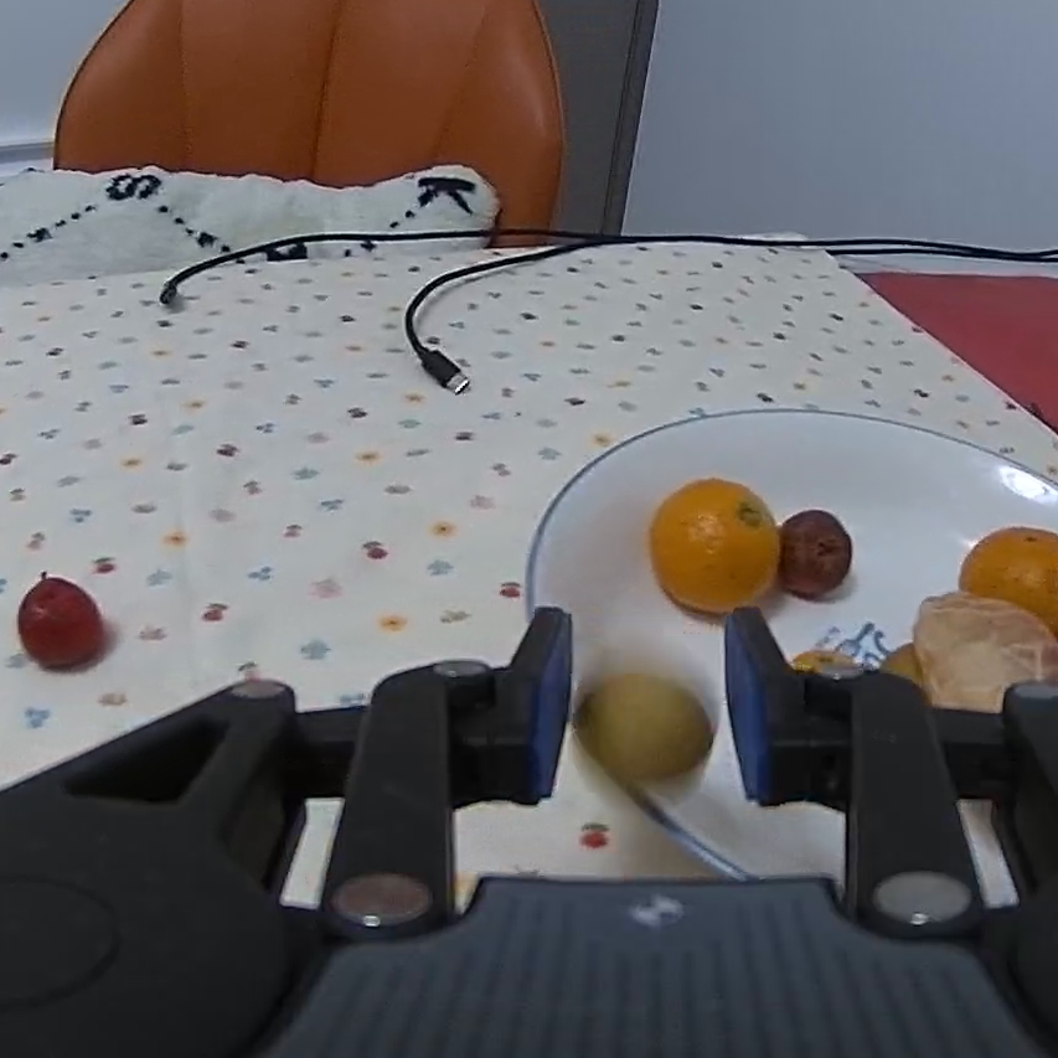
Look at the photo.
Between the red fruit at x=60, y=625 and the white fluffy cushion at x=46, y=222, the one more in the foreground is the red fruit.
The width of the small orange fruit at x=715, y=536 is 3.7 centimetres.
